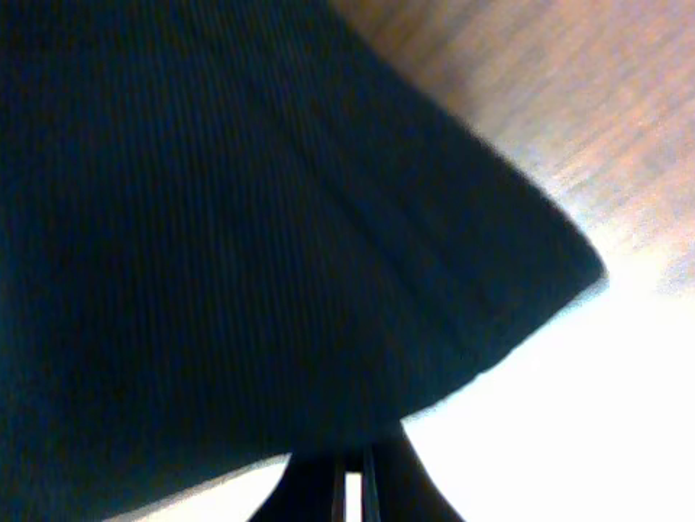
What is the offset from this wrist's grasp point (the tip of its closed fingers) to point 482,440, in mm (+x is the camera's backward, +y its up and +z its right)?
(-17, -8, 32)

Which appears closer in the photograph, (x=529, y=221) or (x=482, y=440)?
(x=529, y=221)

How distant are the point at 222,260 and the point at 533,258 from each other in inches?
2.22

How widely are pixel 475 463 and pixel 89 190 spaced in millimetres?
104

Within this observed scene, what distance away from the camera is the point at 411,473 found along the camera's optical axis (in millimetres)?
63

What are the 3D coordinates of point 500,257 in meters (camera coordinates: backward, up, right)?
(-0.085, 0.001, 0.028)

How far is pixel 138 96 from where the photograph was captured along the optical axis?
0.249 ft

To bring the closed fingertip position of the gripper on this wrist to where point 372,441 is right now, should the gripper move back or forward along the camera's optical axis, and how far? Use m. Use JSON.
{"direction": "back", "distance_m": 0.023}

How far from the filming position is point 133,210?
0.266 ft

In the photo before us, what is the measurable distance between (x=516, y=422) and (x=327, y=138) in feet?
0.26

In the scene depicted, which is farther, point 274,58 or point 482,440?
point 482,440

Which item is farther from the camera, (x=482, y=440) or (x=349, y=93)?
(x=482, y=440)

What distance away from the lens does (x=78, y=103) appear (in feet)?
0.25

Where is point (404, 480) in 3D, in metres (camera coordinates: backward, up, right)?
(-0.061, -0.028, 0.007)

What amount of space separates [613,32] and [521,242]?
0.04m

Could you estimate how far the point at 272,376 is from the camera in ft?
0.29

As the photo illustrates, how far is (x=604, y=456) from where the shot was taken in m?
0.11

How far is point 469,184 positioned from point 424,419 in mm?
58

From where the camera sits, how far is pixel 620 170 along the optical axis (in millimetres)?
84

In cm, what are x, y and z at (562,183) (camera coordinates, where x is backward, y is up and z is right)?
(-8.5, 1.4, 3.9)

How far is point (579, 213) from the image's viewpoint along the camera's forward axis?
0.09 meters

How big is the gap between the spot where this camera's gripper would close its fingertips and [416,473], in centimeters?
3.4

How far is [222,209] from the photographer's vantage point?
0.263 feet

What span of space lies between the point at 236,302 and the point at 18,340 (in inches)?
1.69

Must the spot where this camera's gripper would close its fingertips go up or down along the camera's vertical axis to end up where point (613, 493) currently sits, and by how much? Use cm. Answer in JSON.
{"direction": "down", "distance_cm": 2.6}
